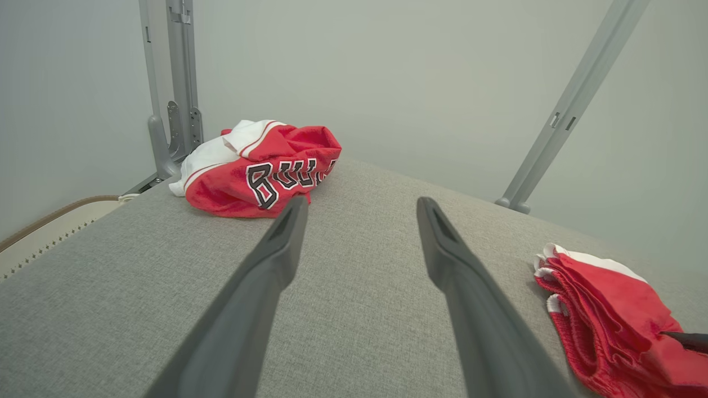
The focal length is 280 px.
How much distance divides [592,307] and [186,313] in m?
0.343

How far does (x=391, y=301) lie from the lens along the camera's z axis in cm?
25.0

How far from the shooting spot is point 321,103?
26.84 inches

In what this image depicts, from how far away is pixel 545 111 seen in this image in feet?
2.003

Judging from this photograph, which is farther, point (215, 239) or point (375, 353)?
point (215, 239)

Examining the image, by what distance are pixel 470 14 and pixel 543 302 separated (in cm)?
55.6

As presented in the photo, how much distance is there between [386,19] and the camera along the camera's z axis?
573 mm

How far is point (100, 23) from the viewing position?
44.8 centimetres

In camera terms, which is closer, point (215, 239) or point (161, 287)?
point (161, 287)

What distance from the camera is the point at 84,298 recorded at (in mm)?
192

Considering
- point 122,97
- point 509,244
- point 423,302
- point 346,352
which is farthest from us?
point 122,97

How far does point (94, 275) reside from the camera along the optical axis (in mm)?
207

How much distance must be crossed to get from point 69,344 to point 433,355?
0.831ft

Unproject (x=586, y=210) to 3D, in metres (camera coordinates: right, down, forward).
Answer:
(0.614, 0.031, 0.707)

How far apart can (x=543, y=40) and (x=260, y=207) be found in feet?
2.148

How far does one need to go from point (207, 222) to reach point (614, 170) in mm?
874

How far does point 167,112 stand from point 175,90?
2.42 inches

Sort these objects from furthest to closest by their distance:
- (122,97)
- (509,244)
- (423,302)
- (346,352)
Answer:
(122,97)
(509,244)
(423,302)
(346,352)

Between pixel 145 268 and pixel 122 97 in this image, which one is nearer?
pixel 145 268

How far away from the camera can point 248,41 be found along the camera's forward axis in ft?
2.073

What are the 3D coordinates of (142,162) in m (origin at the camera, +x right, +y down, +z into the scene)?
(-0.509, -0.087, 0.642)

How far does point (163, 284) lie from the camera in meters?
0.215

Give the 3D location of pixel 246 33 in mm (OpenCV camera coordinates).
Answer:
(-254, -391, 624)
